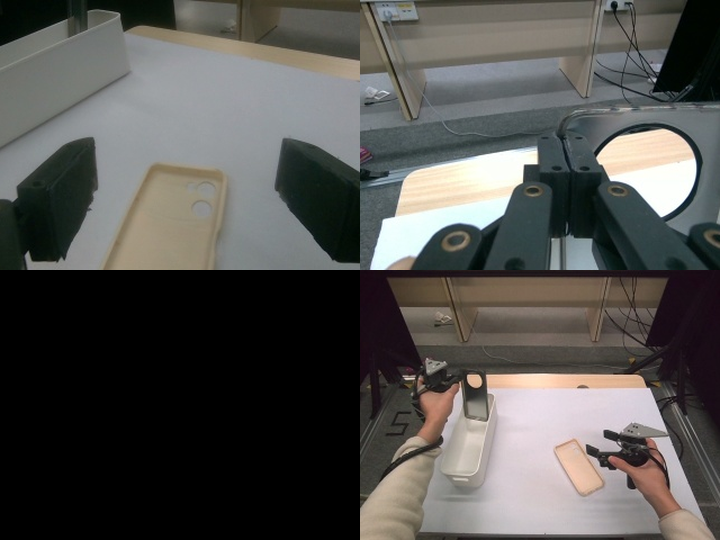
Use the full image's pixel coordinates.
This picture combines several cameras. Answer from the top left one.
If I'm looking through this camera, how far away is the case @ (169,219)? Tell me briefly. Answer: Estimated at 21.5 cm.
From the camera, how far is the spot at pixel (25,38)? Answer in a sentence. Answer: The camera is 35.9 cm from the spot at pixel (25,38).
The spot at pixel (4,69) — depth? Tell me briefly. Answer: Around 27.9 cm.
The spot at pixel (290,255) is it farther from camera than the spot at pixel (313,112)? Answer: No
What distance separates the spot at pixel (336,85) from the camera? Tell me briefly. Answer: Close to 32.6 cm.
